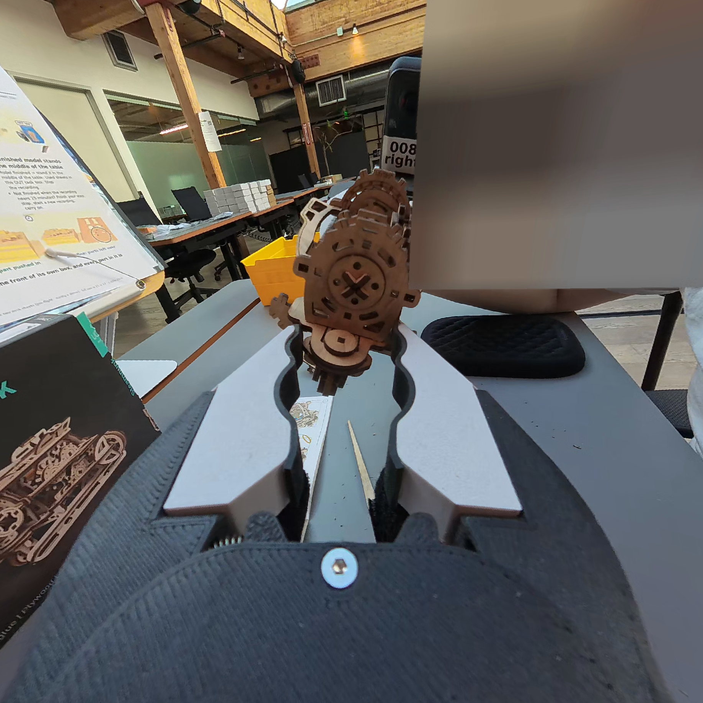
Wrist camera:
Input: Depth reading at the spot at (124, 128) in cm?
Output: 452.4 cm
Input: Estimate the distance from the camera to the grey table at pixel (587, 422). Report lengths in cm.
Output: 28.3 cm
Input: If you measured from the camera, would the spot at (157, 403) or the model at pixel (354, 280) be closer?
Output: The model at pixel (354, 280)
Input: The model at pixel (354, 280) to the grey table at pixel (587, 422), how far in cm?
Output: 28.0 cm
